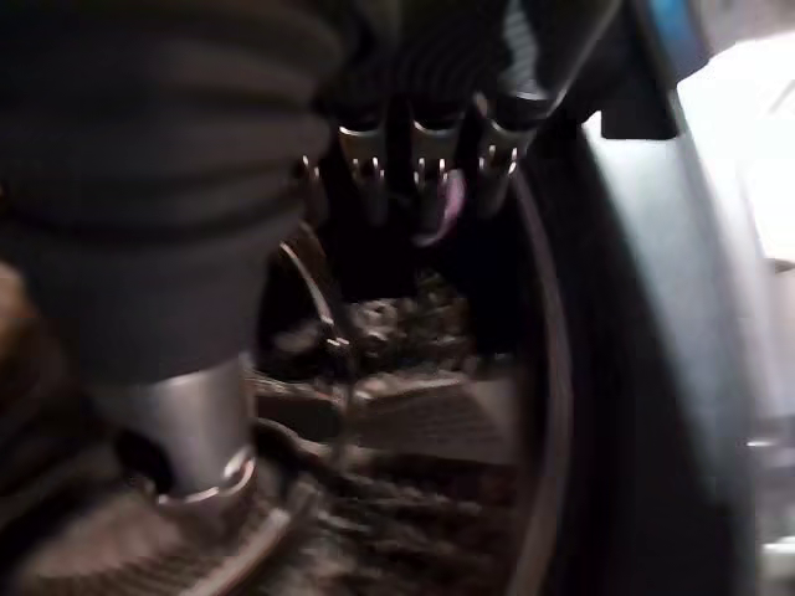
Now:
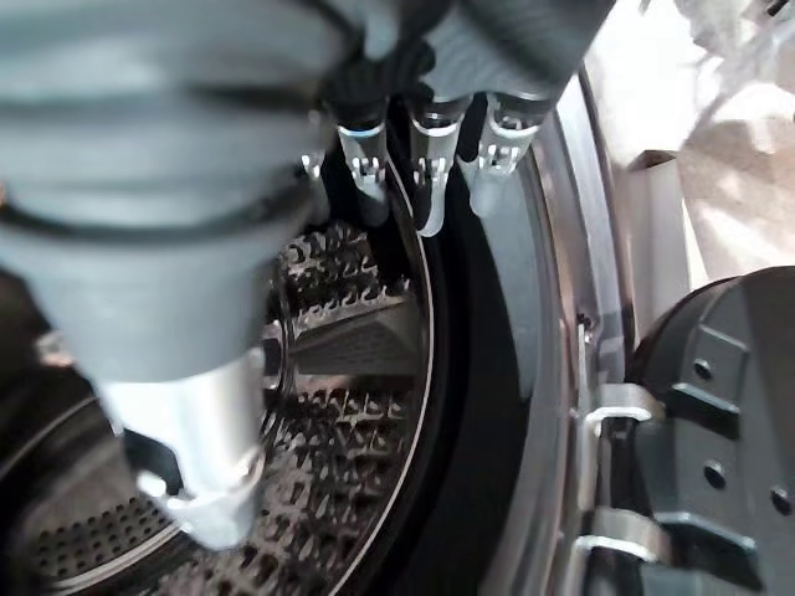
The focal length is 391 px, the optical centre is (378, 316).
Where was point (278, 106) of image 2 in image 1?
on the gripper
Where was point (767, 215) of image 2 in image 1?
out of view
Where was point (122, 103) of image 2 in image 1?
moved
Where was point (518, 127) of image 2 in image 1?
on the gripper
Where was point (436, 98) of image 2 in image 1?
on the gripper
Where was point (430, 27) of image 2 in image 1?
on the gripper
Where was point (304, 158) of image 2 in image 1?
on the gripper
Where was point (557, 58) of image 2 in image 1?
on the gripper
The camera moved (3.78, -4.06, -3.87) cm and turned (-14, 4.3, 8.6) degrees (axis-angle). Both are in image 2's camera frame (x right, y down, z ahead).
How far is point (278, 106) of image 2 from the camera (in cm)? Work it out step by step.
Same point in image 1: it moves with the camera, so can't triangulate
Depth ≈ 5.3 cm
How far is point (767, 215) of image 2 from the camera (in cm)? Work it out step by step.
Same point in image 1: out of view, so can't triangulate
Depth ≈ 56.1 cm
